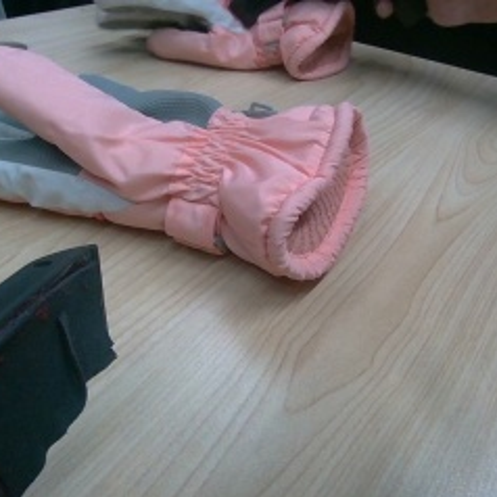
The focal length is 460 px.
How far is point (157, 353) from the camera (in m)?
0.15
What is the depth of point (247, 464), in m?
0.13
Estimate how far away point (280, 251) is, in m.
0.15
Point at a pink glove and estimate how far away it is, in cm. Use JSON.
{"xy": [301, 34], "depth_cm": 33.9}
